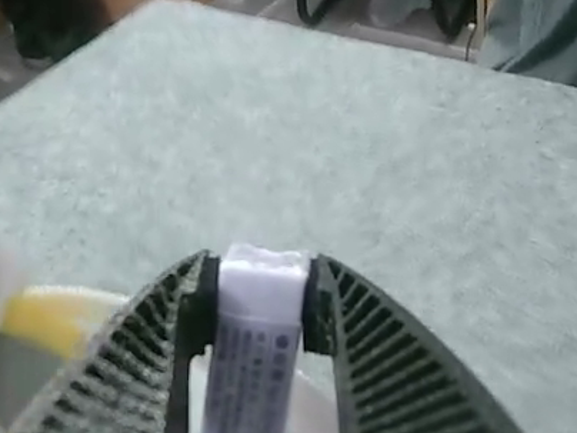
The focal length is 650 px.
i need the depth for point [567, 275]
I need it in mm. Approximately 356 mm
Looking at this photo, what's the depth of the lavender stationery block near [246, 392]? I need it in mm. Approximately 131 mm
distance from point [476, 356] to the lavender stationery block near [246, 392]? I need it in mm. Approximately 233 mm
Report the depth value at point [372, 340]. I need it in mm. Approximately 106 mm
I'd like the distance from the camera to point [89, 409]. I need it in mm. Approximately 92 mm
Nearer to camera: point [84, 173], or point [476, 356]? Point [476, 356]
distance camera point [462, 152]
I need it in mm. Approximately 436 mm
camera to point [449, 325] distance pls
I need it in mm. Approximately 351 mm
